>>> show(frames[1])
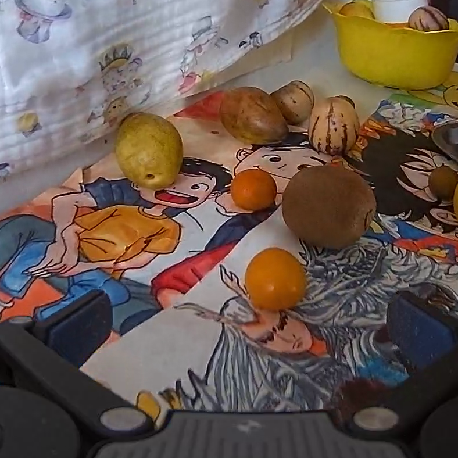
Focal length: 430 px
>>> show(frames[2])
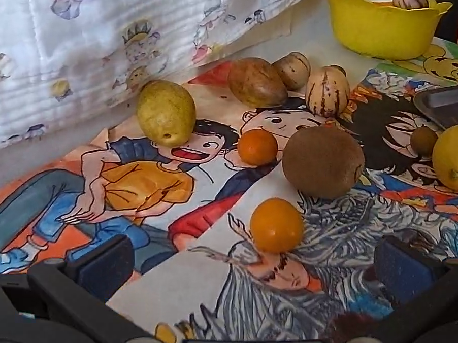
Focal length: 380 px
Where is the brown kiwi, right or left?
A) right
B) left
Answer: A) right
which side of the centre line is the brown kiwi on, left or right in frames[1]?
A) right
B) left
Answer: A) right
